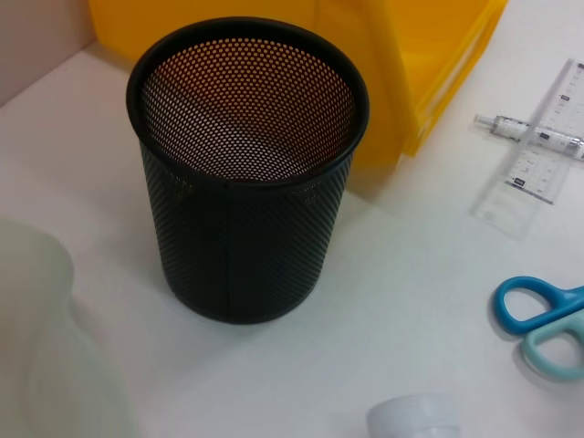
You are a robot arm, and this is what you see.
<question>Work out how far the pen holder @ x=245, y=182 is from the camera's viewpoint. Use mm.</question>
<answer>About 171 mm.</answer>
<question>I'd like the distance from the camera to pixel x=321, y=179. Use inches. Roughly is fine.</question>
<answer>About 7 in.</answer>
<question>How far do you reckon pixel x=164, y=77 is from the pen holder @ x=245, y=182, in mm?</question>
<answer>About 67 mm.</answer>
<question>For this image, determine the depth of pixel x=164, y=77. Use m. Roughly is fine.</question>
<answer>About 0.21 m.</answer>
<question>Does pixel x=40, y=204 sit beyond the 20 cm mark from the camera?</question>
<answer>Yes.</answer>
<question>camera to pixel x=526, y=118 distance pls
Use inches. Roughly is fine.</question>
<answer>About 14 in.</answer>
